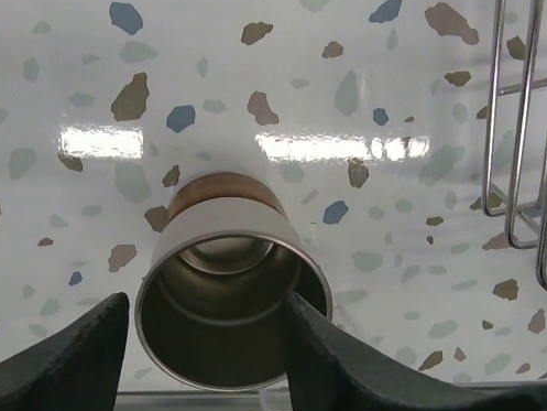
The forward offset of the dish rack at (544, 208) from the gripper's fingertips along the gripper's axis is 36 mm.
